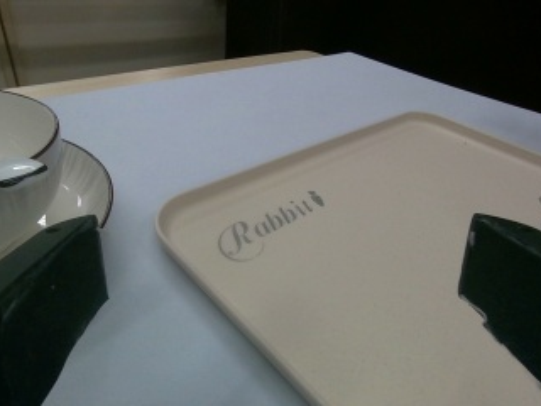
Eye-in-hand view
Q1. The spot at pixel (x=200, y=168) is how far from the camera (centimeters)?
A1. 30.1 centimeters.

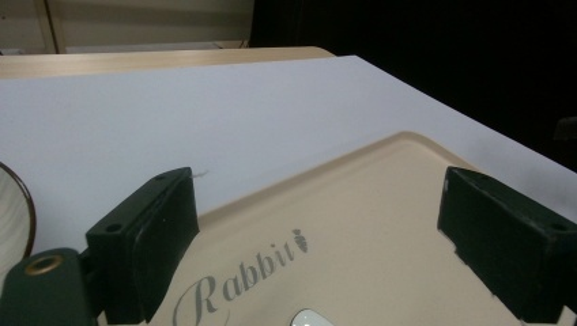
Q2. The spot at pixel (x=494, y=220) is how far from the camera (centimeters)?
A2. 7.4 centimeters.

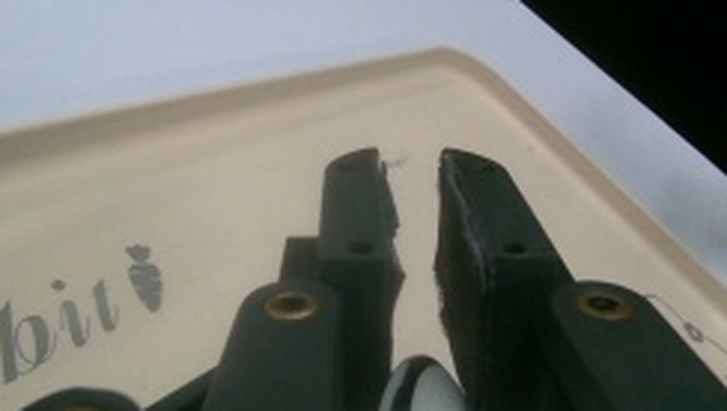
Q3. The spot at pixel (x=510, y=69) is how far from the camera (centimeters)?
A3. 42.0 centimeters.

